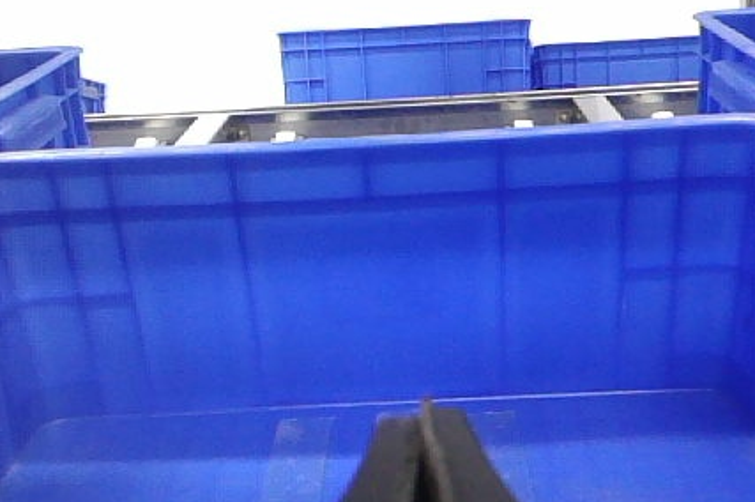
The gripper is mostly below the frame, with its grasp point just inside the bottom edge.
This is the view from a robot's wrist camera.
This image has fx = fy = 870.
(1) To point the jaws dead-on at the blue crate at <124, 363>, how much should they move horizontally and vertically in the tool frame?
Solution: 16 cm left and 17 cm down.
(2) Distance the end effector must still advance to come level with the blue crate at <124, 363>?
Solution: 34 cm.
